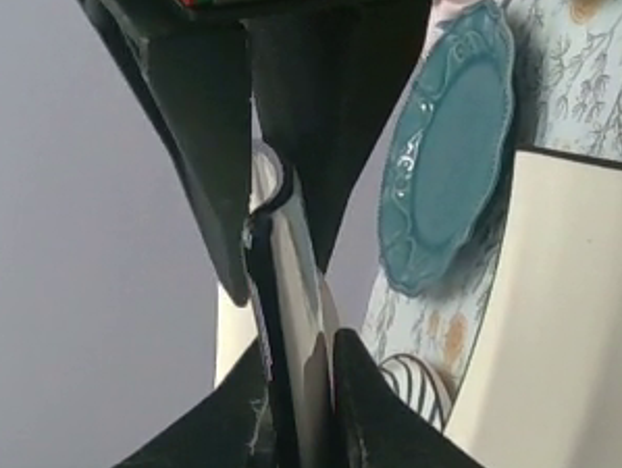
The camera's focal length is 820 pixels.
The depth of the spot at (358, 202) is 70 centimetres.
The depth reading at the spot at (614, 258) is 31 centimetres.
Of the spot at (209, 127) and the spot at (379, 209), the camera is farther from the spot at (379, 209).
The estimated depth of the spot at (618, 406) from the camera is 29 centimetres.
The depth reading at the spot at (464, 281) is 52 centimetres.
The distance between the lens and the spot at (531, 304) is 36 centimetres.
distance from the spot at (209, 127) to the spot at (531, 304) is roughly 22 centimetres
